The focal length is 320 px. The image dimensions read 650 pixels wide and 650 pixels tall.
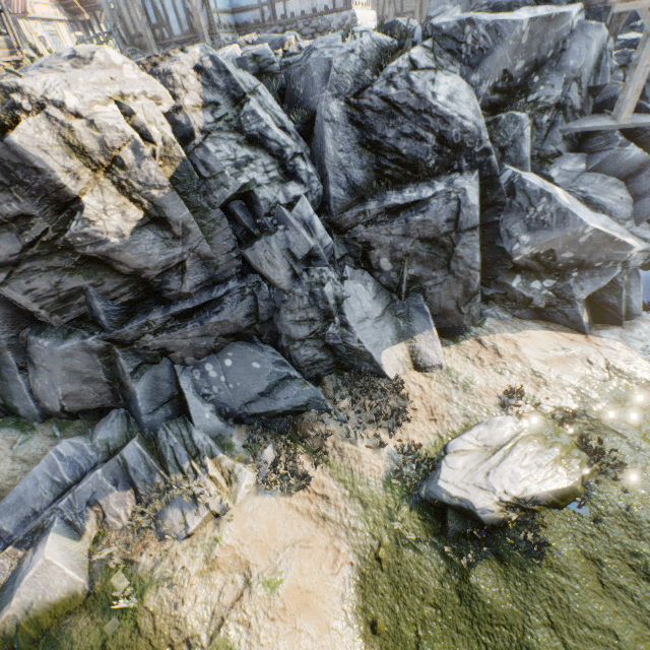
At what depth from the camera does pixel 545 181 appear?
36.0 ft

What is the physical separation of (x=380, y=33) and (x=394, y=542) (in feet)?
40.8

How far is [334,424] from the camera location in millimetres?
8500

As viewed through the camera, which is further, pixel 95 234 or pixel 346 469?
pixel 346 469

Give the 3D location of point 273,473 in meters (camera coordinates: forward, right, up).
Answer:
(7.53, -1.19, -3.45)

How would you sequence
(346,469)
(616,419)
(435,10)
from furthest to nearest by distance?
(435,10), (616,419), (346,469)

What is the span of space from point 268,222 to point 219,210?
110 cm

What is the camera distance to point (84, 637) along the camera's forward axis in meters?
5.43

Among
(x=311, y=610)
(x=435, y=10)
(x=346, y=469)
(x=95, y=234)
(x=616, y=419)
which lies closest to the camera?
(x=311, y=610)

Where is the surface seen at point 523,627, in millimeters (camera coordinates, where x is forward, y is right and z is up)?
(5766, 3522, -5360)

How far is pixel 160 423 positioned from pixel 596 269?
47.7 ft

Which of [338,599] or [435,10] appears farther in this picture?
[435,10]

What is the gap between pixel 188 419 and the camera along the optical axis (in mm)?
8547

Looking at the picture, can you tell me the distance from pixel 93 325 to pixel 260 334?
386 centimetres

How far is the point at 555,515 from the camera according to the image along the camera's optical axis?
6.89m

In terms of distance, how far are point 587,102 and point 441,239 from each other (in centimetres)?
858

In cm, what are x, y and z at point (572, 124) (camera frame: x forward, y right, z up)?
(1132, 861, 699)

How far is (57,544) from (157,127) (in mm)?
8409

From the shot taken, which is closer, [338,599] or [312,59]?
[338,599]

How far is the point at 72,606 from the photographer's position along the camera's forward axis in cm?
589

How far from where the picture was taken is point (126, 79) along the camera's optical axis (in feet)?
20.1

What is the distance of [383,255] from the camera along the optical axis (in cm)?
923

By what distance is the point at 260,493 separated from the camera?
730 centimetres
